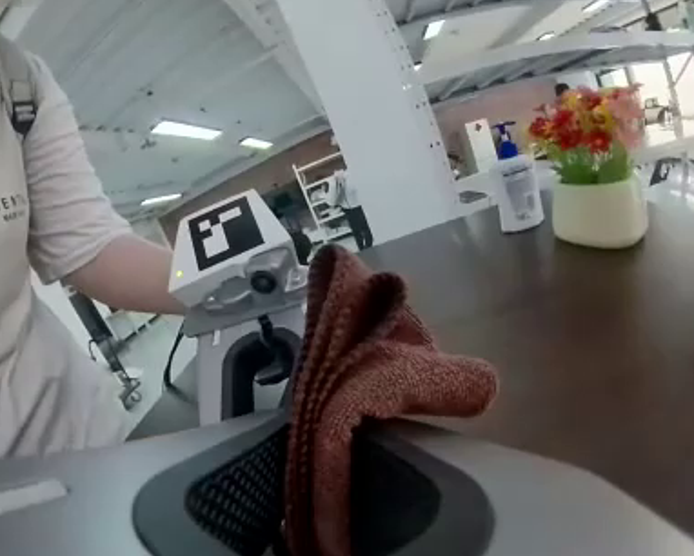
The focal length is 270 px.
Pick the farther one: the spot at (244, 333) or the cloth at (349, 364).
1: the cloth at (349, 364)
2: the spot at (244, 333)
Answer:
2
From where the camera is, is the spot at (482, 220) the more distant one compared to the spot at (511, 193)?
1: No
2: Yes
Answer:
2
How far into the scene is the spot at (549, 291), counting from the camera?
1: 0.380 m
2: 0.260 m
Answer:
2
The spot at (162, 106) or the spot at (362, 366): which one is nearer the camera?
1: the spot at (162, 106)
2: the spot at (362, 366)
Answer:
2
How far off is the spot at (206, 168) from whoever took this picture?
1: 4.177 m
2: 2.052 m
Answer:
1
